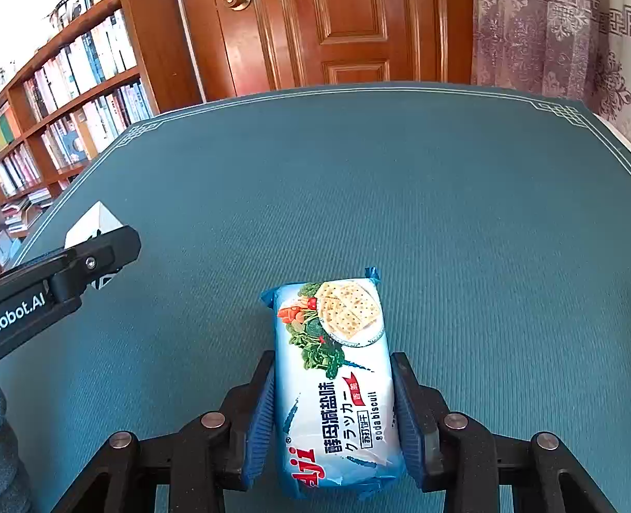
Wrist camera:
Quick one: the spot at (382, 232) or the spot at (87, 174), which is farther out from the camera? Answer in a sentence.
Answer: Out of the spot at (87, 174) and the spot at (382, 232), the one further from the camera is the spot at (87, 174).
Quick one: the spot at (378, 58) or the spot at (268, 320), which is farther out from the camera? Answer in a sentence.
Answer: Out of the spot at (268, 320) and the spot at (378, 58), the one further from the camera is the spot at (378, 58).
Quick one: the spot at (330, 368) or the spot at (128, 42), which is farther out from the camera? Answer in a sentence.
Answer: Out of the spot at (128, 42) and the spot at (330, 368), the one further from the camera is the spot at (128, 42).
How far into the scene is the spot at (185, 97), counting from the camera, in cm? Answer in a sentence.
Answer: The depth at the spot at (185, 97) is 85.3 cm.
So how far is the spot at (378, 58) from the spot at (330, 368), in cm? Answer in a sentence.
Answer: The 3D distance between the spot at (378, 58) and the spot at (330, 368) comes to 91.4 cm.
